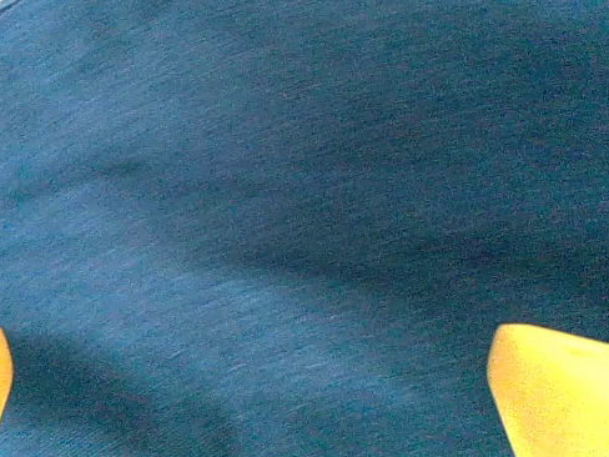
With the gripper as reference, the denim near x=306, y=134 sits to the right.
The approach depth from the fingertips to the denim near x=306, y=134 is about 6.3 cm.
